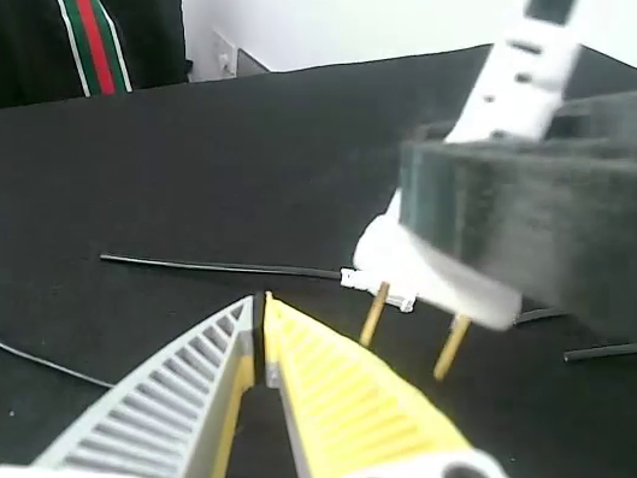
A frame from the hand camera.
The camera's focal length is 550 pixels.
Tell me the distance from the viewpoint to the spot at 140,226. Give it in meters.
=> 0.309
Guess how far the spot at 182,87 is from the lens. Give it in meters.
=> 0.445
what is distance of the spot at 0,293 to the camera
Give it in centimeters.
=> 25.9
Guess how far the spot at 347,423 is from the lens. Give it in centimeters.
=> 9.1
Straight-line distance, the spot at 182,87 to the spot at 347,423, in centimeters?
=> 40.4
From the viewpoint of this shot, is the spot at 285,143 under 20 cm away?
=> No
